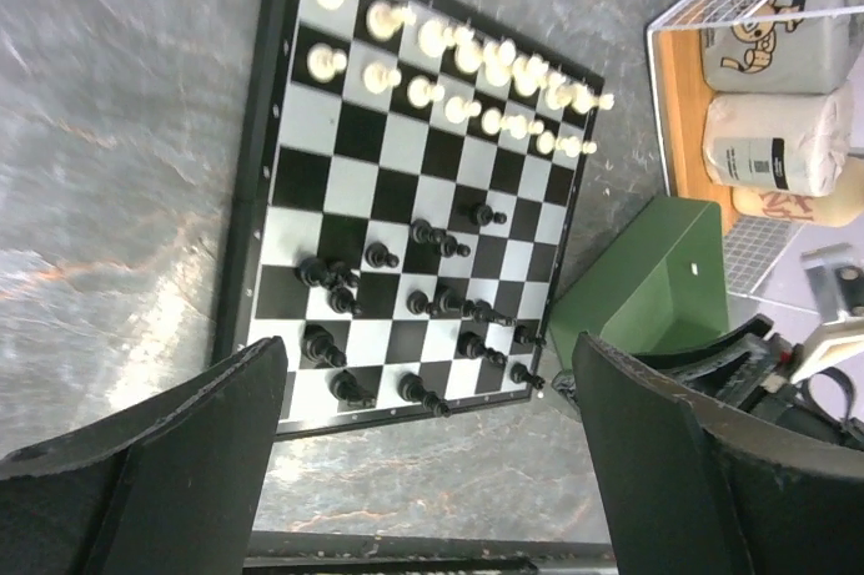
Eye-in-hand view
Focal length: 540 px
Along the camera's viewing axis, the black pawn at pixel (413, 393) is 15 in out.
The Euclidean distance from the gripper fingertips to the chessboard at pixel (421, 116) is 9 in.
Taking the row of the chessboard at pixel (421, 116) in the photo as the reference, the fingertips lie below it.
